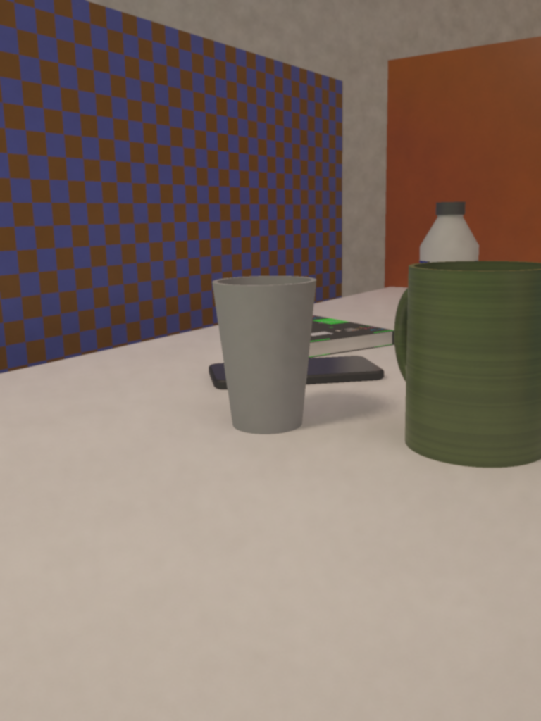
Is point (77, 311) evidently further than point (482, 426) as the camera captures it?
Yes

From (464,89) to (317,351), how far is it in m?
0.73

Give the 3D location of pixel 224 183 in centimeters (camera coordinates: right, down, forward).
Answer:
(-7.1, -27.4, 104.5)

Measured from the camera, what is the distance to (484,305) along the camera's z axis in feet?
1.16

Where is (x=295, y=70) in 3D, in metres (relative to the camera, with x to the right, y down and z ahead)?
(0.043, -0.503, 1.173)

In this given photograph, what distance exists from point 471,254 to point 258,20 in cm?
258.1

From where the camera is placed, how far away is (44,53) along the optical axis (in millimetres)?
761

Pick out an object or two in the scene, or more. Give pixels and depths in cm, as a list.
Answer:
- cup (265, 348): 41.8 cm

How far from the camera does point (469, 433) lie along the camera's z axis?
369 millimetres

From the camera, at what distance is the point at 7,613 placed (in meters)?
0.24

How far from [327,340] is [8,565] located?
0.44 m

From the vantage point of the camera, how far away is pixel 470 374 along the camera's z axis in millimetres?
363

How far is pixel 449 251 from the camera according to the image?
27.24 inches

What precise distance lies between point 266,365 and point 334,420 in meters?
0.07

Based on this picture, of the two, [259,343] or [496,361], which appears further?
[259,343]

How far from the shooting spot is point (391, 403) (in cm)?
50.2

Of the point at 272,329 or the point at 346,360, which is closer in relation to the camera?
the point at 272,329

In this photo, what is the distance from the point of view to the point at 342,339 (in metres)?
0.69
